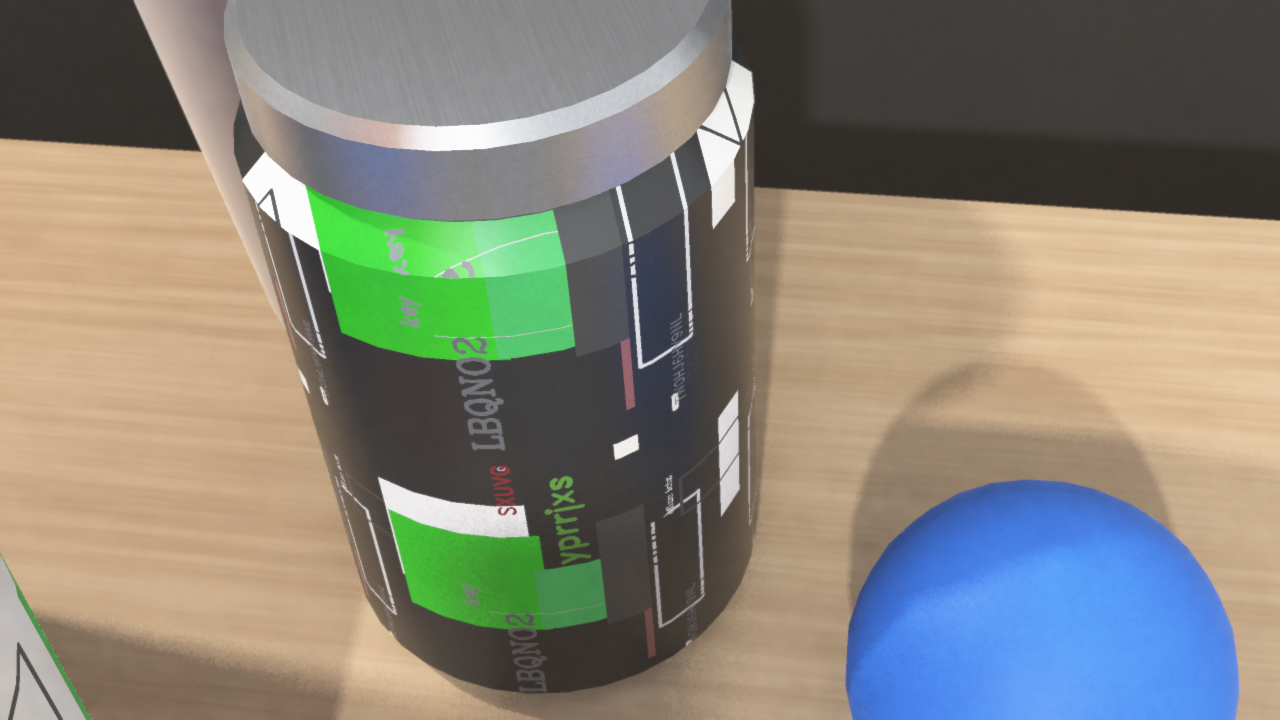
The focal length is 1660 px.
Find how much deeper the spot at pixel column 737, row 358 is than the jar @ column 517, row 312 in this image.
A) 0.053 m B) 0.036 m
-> B
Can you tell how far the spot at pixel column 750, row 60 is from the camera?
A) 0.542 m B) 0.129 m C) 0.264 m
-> A
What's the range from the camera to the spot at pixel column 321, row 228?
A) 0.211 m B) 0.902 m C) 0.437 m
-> A
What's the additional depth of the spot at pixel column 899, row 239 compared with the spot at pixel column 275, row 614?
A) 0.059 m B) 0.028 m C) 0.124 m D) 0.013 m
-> A
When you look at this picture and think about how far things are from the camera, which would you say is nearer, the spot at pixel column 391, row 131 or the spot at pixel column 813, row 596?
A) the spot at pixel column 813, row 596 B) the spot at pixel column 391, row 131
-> B
